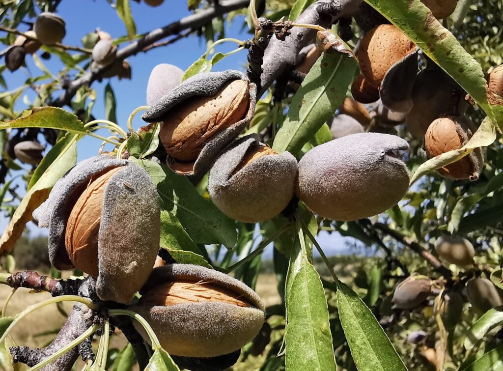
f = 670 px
Comparing the almond tree branch located at (415, 248) and the green stem located at (257, 249), the more distant object is the almond tree branch.
The narrow green leaf located at (316, 100) appears at a camera distance of 213 millimetres.
Relative to the camera, the cluster of almonds located at (261, 167) sits at a depth of 185 millimetres.
